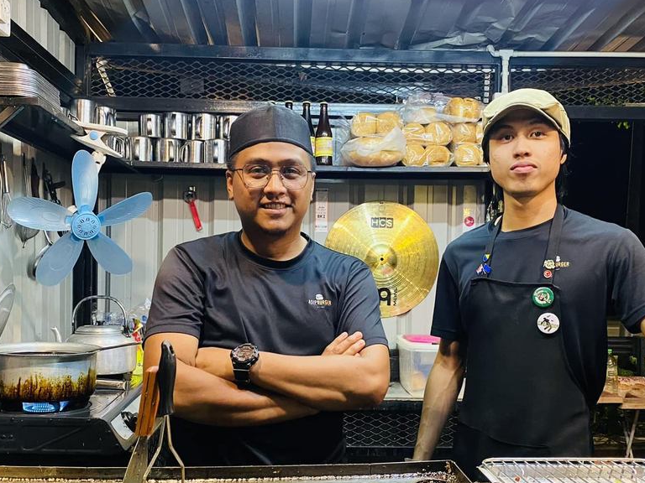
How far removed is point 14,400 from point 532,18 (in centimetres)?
391

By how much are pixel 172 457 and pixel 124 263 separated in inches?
65.9

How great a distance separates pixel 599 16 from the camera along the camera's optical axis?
4360mm

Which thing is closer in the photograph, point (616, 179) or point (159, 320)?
point (159, 320)

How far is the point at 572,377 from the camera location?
2207mm

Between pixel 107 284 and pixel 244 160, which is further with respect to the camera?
pixel 107 284

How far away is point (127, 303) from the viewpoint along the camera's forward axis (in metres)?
4.71

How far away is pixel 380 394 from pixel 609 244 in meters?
0.97

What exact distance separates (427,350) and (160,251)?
82.3 inches

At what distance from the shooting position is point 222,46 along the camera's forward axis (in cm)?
453

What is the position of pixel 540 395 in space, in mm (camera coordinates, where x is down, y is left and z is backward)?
(542, -766, -2197)

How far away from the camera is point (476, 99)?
452 cm

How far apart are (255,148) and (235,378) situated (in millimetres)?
795

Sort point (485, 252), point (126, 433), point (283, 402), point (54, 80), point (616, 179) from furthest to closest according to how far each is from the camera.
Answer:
point (616, 179) > point (54, 80) > point (126, 433) > point (485, 252) > point (283, 402)

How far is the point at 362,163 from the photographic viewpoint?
4295mm

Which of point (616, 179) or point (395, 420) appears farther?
point (616, 179)

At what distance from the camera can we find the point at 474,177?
4.47m

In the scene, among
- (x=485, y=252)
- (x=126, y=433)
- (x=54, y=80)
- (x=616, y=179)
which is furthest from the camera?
(x=616, y=179)

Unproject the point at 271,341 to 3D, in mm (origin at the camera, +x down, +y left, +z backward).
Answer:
(347, 175, -2181)

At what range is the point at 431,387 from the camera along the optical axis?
8.05ft

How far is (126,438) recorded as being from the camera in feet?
9.48

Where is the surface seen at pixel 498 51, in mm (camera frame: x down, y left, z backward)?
(-1334, -1243, -4593)

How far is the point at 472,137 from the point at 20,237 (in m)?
2.89
